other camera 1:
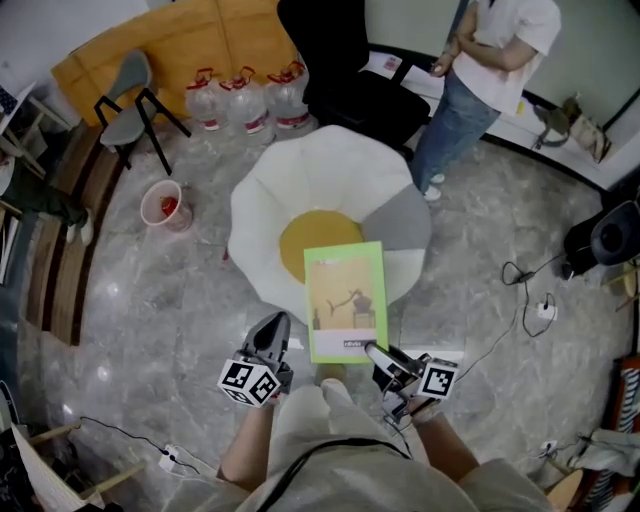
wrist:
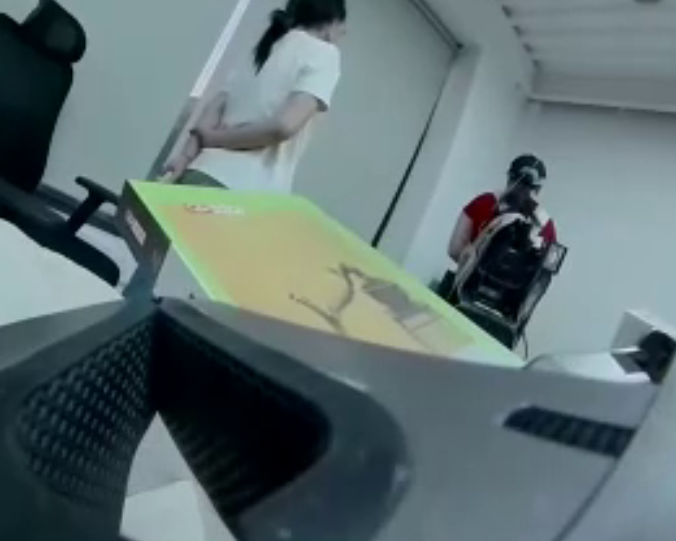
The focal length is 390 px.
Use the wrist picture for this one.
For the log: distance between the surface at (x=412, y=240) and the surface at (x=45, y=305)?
7.5 feet
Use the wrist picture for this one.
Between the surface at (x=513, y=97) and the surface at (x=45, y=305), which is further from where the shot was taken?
The surface at (x=513, y=97)
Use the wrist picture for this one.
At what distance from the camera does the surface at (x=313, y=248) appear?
0.7 feet
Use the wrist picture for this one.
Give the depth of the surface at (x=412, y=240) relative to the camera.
8.7 feet
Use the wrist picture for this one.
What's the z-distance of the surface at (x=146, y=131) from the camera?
4.6 feet
